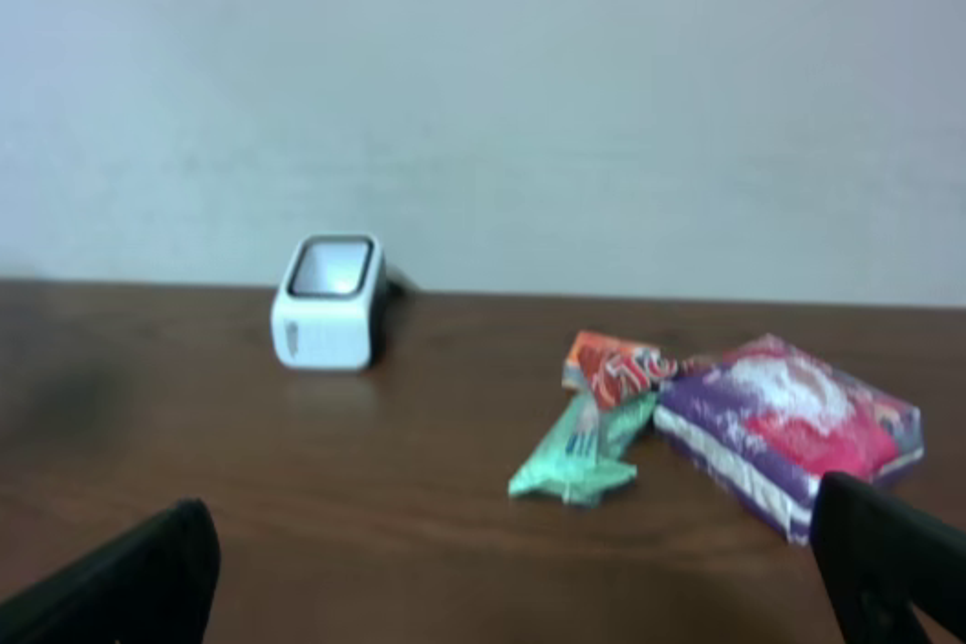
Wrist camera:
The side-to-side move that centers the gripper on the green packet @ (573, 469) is 1.9 in to the right.
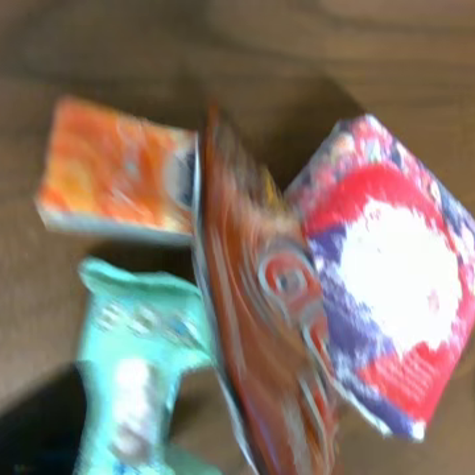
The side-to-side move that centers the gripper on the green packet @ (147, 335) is 2.2 in to the left.
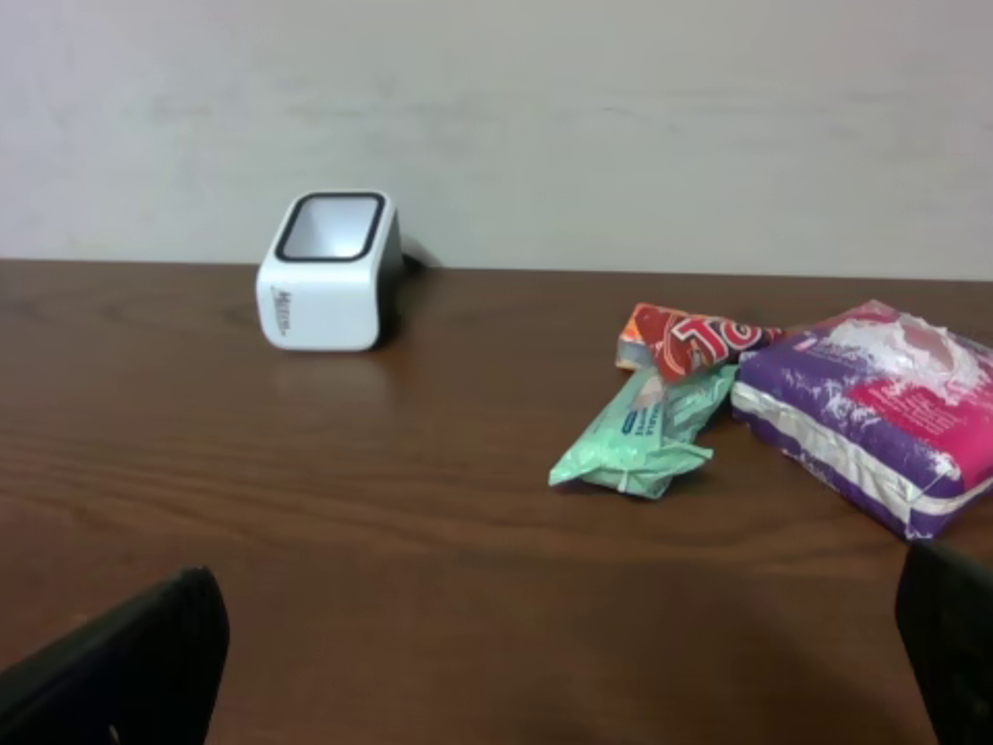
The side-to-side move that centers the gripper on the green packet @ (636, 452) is 1.8 in to the right.
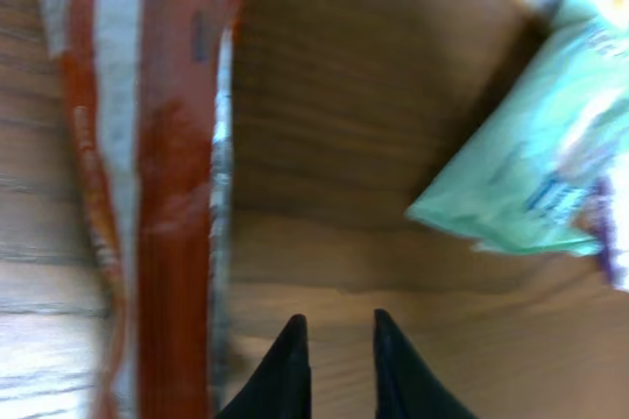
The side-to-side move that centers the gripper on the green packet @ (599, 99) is 4.4 in to the right.
